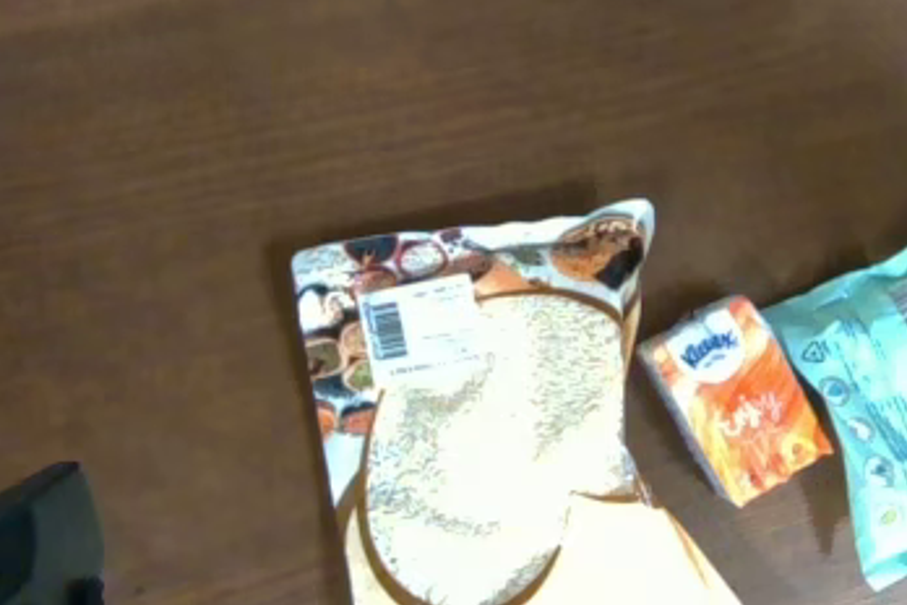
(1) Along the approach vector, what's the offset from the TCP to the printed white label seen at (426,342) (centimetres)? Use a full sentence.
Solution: The printed white label seen at (426,342) lies ahead of the gripper tips, along the gripper axis, by 22.3 cm.
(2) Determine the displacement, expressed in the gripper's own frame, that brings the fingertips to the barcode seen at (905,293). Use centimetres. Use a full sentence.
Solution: Measured from the fingertips in the end effector's frame, the barcode seen at (905,293) lies 16.4 cm right, 12.1 cm down and 23.8 cm forward.
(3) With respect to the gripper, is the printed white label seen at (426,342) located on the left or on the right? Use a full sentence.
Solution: Compared with the jaws, the printed white label seen at (426,342) is off to the left.
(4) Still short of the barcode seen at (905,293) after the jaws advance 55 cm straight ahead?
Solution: no
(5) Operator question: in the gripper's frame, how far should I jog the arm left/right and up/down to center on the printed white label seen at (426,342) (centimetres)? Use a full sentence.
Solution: The in-plane displacement from the gripper axis to the printed white label seen at (426,342) amounts to 4.0 cm left and 13.6 cm down.
